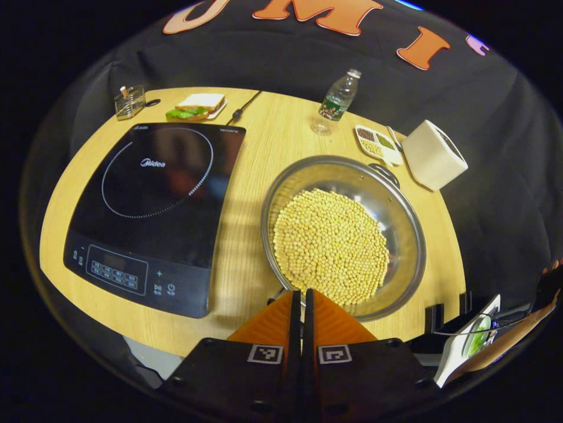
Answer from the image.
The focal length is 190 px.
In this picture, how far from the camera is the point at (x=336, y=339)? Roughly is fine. The point at (x=336, y=339) sits about 7 cm away.
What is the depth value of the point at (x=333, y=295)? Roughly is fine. Somewhere near 21 cm.
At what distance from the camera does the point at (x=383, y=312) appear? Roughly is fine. The camera is 17 cm from the point at (x=383, y=312).
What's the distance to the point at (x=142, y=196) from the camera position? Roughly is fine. Looks like 20 cm.
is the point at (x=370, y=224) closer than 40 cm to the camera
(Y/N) Y.
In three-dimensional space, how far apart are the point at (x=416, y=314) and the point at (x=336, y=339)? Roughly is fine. Approximately 31 cm.
